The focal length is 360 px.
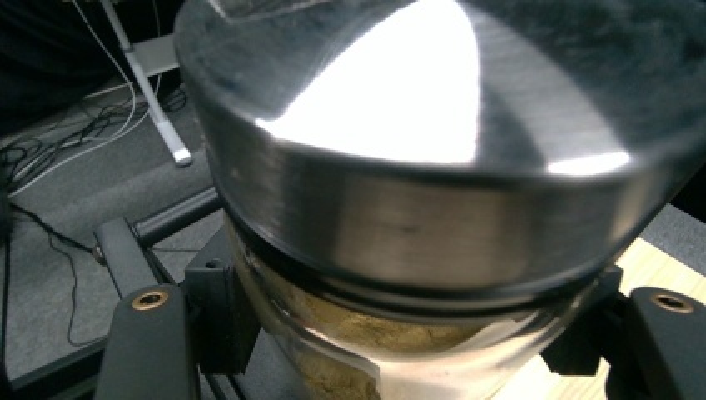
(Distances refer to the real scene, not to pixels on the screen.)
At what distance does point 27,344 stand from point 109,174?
28.33 inches

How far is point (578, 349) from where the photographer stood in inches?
3.06

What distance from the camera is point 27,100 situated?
1.585 m

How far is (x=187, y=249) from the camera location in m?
1.251

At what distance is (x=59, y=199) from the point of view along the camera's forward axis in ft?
4.657

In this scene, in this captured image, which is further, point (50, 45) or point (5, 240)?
point (50, 45)

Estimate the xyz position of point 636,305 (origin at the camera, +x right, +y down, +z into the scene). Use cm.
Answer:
(5.2, 1.9, 6.6)

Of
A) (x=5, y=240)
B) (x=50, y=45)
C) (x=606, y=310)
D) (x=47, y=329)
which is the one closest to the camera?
(x=606, y=310)

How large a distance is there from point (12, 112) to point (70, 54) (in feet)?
1.209

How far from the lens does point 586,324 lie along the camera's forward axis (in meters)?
0.075

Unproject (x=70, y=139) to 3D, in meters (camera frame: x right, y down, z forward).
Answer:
(-1.320, -0.286, 1.674)

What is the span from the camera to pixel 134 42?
5.091 feet

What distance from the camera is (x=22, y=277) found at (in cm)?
118.2

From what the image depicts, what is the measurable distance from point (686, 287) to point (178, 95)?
81.09 inches

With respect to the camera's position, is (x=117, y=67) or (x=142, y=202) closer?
(x=142, y=202)

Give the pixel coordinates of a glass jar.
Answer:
(417,207)

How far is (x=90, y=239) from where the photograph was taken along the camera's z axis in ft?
4.222

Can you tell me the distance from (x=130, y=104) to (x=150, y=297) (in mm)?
2095
